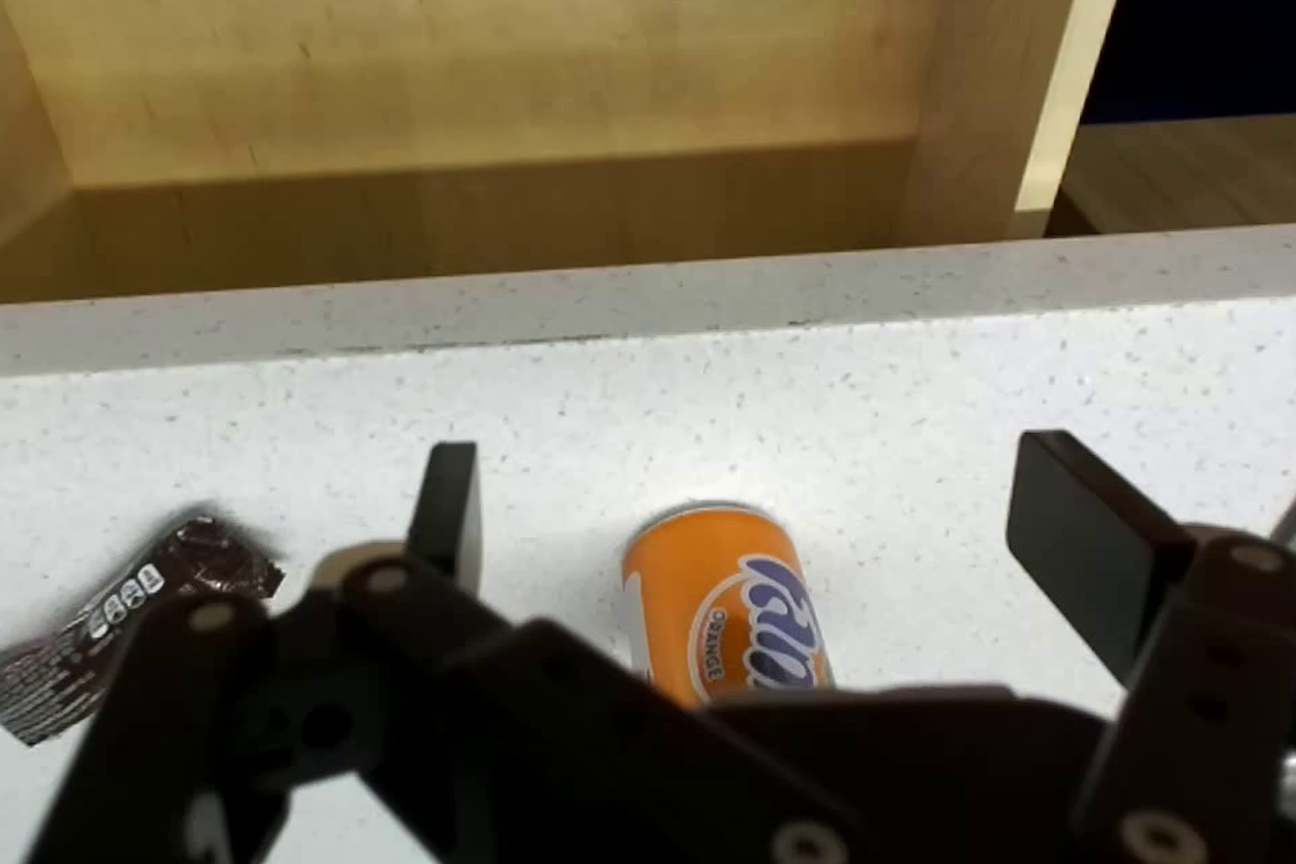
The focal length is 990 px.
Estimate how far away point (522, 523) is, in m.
0.31
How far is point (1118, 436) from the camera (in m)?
0.30
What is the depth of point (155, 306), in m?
0.29
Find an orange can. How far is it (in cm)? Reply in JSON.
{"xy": [718, 603], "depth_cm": 28.0}
